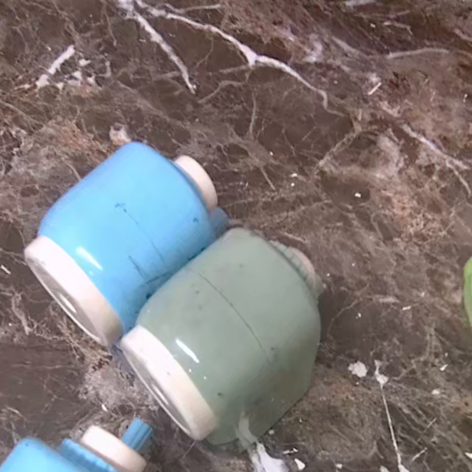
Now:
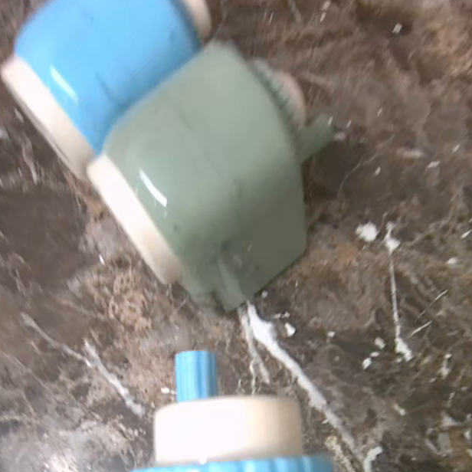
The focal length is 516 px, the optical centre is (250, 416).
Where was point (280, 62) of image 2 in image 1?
[260, 223]
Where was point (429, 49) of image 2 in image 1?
[387, 212]
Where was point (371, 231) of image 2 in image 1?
[361, 368]
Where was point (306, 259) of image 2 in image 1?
[307, 397]
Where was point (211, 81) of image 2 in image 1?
[243, 263]
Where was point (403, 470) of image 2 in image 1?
out of view
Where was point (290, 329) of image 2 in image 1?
[300, 464]
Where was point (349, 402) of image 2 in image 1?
out of view
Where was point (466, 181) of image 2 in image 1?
[435, 322]
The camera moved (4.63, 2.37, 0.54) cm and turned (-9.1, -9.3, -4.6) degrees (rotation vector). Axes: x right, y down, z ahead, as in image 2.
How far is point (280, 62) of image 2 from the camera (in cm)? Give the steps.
Same point in image 1: (260, 223)
Lens distortion: small, but non-square pixels can throw off triangulation
Estimated depth ≈ 26.9 cm
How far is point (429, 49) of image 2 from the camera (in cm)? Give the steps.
Same point in image 1: (387, 212)
Lens distortion: small, but non-square pixels can throw off triangulation
Estimated depth ≈ 25.8 cm
